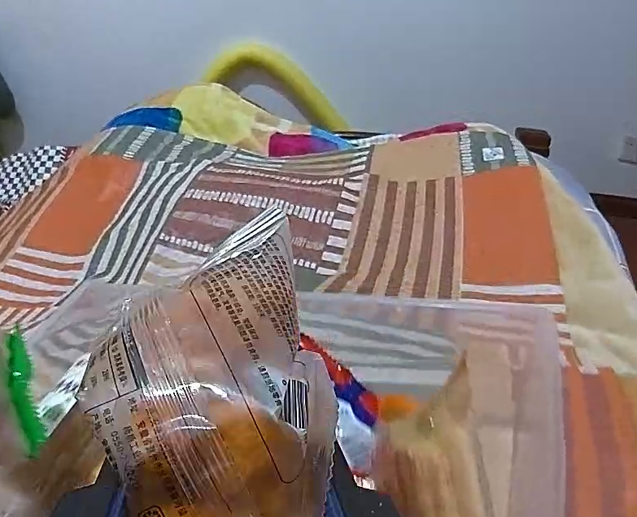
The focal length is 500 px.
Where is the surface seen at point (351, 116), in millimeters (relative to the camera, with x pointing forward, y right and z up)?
(1530, 114, 442)

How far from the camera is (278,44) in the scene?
1.415m

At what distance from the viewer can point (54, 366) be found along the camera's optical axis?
330 millimetres

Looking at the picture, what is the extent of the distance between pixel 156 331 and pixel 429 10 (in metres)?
1.473

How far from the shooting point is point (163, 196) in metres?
0.585

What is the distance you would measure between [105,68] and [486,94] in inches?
47.18

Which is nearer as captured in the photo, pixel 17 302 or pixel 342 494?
pixel 342 494

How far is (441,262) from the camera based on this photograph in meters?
0.495

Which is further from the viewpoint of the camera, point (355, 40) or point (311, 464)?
point (355, 40)

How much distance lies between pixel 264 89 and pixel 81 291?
1.145m

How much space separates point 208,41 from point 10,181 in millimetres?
765

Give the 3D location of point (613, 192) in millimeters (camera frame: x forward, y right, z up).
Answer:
(1562, 1060, 266)

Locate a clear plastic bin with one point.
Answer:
(504, 351)

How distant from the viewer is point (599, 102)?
1396 mm

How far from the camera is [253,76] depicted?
1454 millimetres

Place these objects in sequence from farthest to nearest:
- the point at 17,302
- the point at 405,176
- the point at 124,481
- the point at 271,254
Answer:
the point at 405,176, the point at 17,302, the point at 271,254, the point at 124,481

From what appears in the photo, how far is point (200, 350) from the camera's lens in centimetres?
9.8

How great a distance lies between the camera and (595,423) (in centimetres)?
21.8
